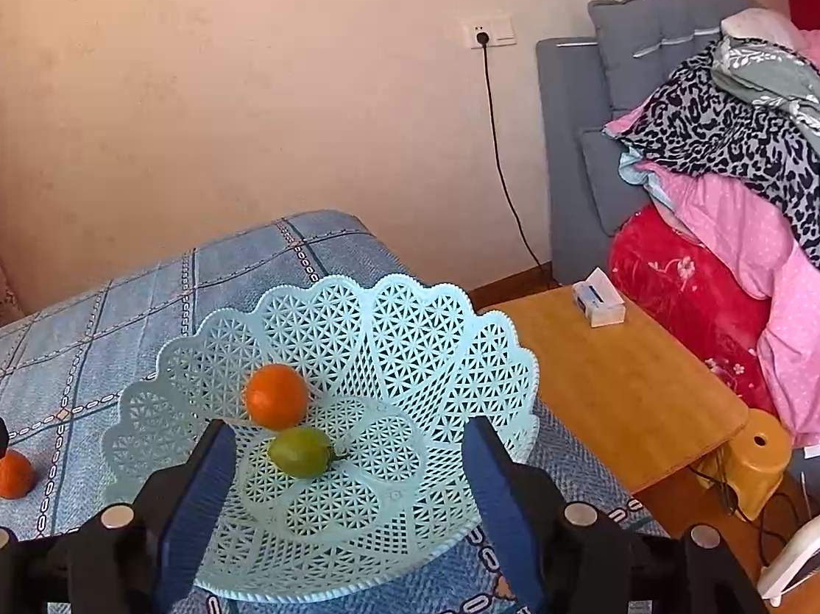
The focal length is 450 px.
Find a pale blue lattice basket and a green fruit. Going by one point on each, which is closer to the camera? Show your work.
Pale blue lattice basket: at (428, 340), depth ≈ 27.3 cm
Green fruit: at (300, 451), depth ≈ 22.2 cm
Depths: 22.2 < 27.3
Closer to the camera: green fruit
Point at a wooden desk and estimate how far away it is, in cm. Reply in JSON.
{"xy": [634, 384], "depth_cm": 77.3}
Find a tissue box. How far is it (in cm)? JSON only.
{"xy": [598, 303], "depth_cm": 93.4}
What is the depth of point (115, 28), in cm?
86.1
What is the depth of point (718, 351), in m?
0.837
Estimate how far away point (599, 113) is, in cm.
118.3
